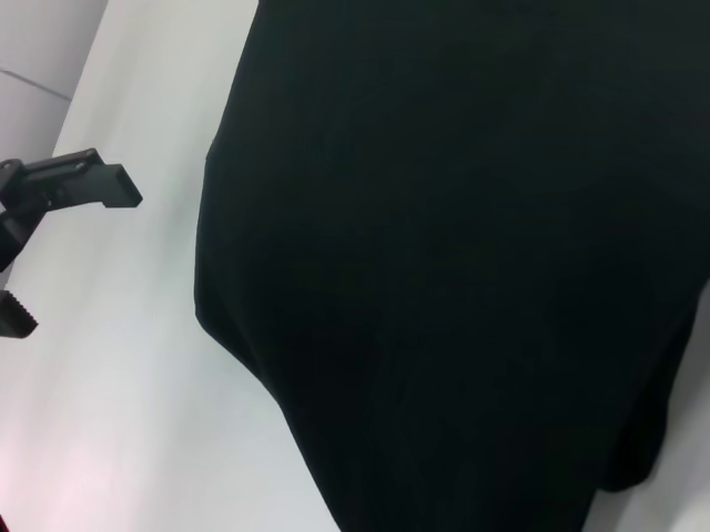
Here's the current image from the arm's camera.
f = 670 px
the point at [301, 513] distance to camera (millimeters) ... 317
Euclidean the point at [301, 513]–the point at [101, 247] (millimeters) ... 341
estimated depth of the point at [67, 398] (millimeters) ... 532
the point at [101, 247] minus the point at [125, 508] depth (millimeters) ... 143
